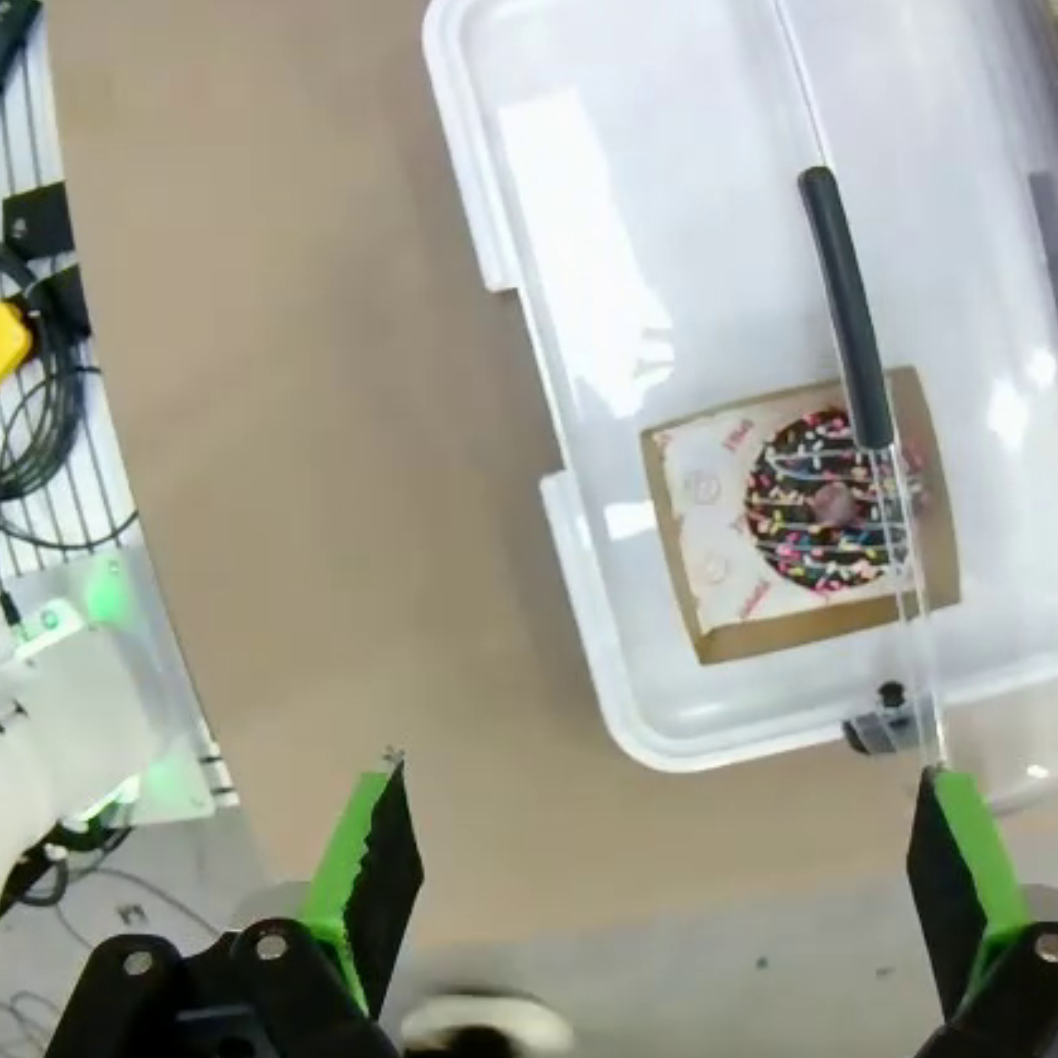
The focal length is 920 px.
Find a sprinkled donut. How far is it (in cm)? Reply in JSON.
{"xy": [824, 526], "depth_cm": 45.0}
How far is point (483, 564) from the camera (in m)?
0.510
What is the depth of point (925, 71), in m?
0.420
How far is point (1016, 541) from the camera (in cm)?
47.6
